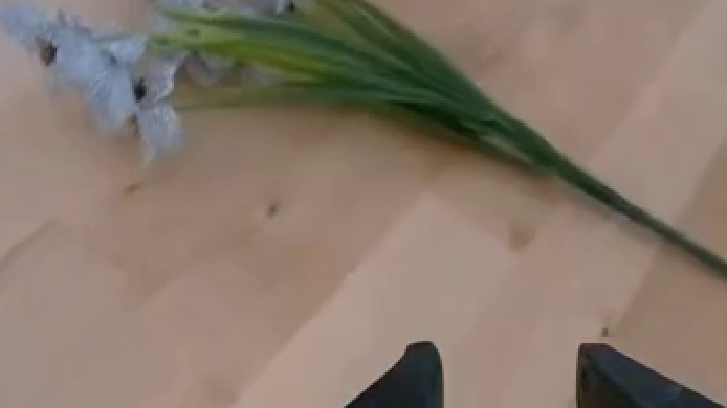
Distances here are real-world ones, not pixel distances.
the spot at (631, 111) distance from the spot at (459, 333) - 6 inches.
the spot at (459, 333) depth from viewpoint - 10 inches.
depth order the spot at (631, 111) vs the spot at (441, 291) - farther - The spot at (631, 111).
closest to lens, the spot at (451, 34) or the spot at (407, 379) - The spot at (407, 379).
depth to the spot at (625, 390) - 3 inches.
